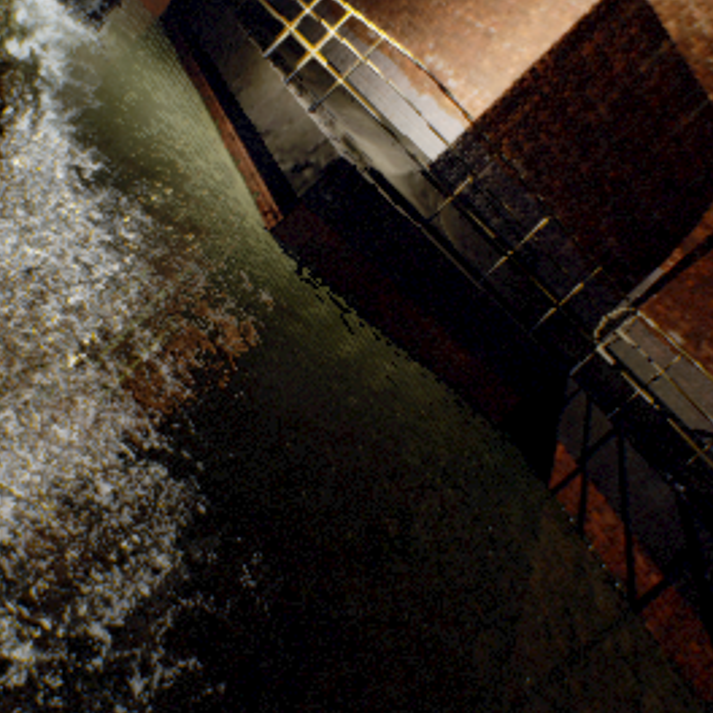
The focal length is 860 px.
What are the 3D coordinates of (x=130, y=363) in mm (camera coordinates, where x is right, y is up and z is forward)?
(-2672, -30, 10195)

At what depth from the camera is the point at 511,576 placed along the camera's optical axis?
37.7 feet

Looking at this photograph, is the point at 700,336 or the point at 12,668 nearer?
the point at 12,668

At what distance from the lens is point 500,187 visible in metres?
13.0

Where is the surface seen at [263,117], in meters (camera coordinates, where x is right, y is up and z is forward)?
(-1.25, 3.22, 11.19)

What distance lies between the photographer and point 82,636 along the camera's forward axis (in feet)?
29.2

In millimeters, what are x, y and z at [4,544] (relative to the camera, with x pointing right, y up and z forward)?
(-3531, -1823, 8795)

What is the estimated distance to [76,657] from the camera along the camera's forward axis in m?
8.78

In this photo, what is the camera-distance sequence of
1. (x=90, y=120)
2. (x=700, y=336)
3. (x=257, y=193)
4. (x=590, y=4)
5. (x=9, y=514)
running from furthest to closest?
(x=90, y=120) → (x=700, y=336) → (x=590, y=4) → (x=257, y=193) → (x=9, y=514)

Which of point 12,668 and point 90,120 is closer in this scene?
point 12,668

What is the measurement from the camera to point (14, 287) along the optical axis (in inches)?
474

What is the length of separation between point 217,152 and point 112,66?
7.39m

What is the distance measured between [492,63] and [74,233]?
7.13 metres

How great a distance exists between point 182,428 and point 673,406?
7.68 m

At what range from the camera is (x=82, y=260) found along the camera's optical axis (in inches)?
509

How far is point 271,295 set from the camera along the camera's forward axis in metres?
10.1

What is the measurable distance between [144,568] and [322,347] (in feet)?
10.8

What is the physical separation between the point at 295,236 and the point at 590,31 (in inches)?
221

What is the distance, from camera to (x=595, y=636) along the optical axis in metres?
10.4

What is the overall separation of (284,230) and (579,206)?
6004mm

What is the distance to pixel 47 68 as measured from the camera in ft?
32.0

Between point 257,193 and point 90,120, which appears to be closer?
point 257,193

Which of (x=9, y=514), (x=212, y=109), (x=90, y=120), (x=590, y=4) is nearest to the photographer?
(x=9, y=514)
